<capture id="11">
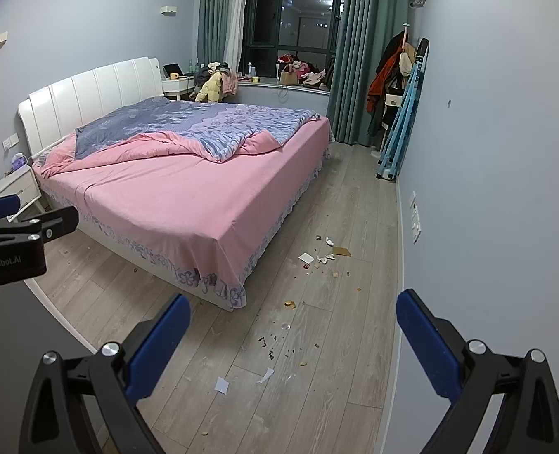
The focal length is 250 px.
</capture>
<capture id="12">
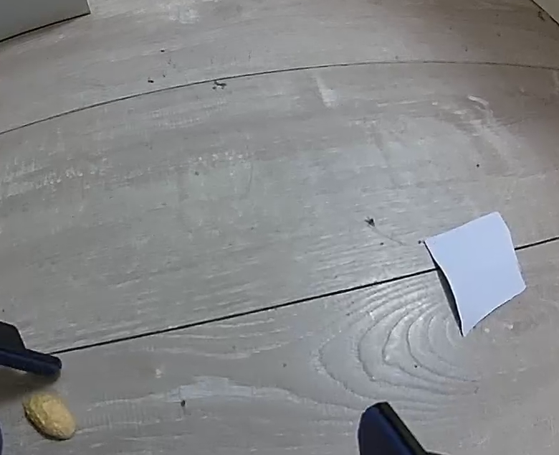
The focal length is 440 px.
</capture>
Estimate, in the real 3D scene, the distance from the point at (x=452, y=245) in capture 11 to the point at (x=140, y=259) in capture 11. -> 4.7 ft
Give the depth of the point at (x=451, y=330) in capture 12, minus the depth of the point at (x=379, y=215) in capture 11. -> -5.1 ft
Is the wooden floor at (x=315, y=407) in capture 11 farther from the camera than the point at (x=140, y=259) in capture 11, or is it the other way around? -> the point at (x=140, y=259) in capture 11
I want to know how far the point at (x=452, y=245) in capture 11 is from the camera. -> 2.3 ft
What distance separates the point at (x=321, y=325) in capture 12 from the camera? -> 0.7 ft
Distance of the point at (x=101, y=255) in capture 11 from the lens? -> 4.3 ft
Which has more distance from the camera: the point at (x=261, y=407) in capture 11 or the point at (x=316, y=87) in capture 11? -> the point at (x=316, y=87) in capture 11
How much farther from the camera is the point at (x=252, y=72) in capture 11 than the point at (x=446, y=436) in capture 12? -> 9.7 ft
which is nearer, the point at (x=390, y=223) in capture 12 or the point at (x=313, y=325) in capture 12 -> the point at (x=313, y=325) in capture 12
